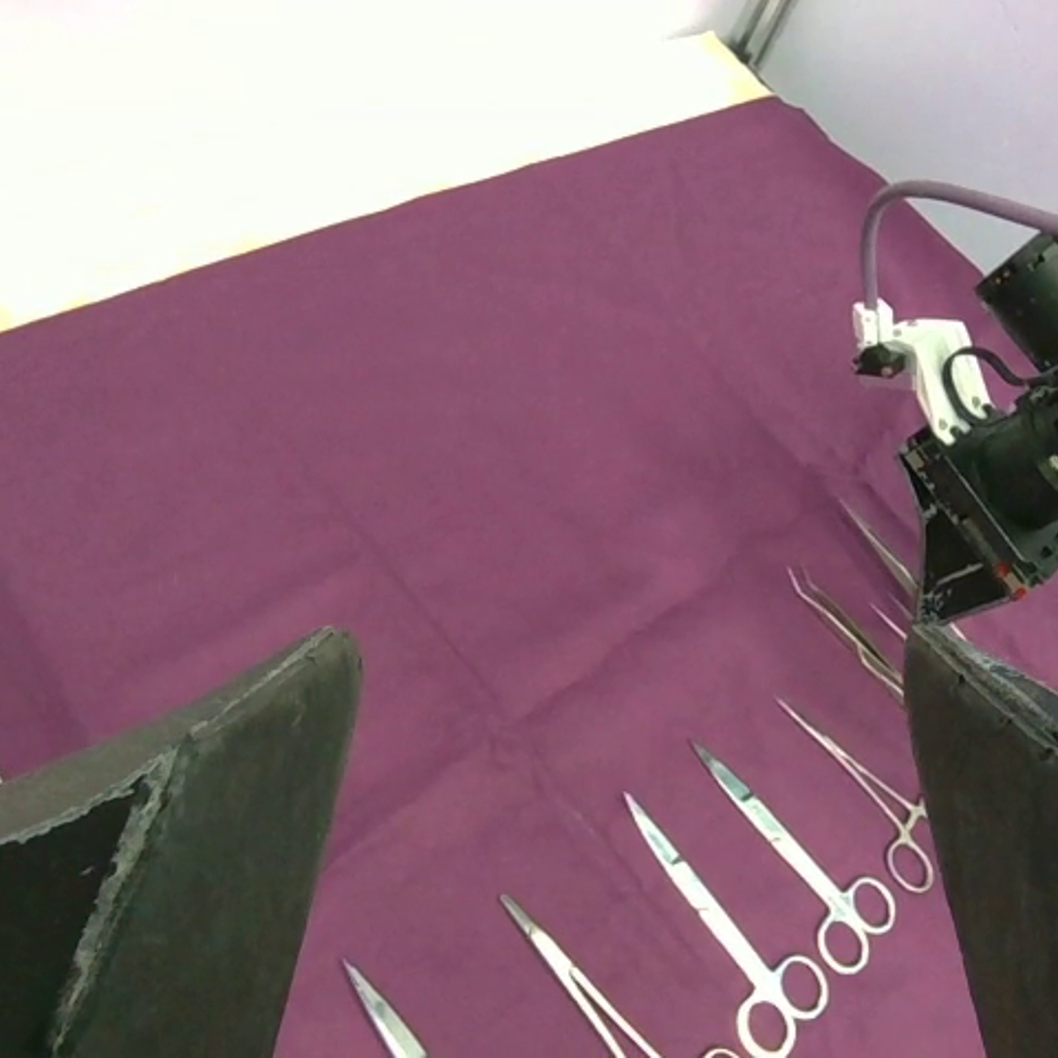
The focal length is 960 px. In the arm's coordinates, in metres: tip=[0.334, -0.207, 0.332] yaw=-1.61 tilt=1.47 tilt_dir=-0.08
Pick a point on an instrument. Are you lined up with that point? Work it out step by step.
Instrument: at (862, 926)
Where the gripper would land if lowered straight down: (397, 972)
Error right in the image ≈ 0.226 m
Error up in the image ≈ 0.032 m
Image right, in the arm's axes = (cos(yaw), sin(yaw)) = (cos(-1.61), sin(-1.61)) = (-0.039, -0.999)
Image up, in the arm's axes = (-sin(yaw), cos(yaw)) = (0.999, -0.039)
Move = error right * image right + error up * image up = 0.226 * (-0.039, -0.999) + 0.032 * (0.999, -0.039) = (0.023, -0.227) m
Goal = tip + move = (0.334, -0.207) + (0.023, -0.227) = (0.357, -0.434) m
Length of the move = sqrt(0.023^2 + (-0.227)^2) = 0.228 m
Lined up (within 0.02 m)? 0.228 >= 0.02, so no
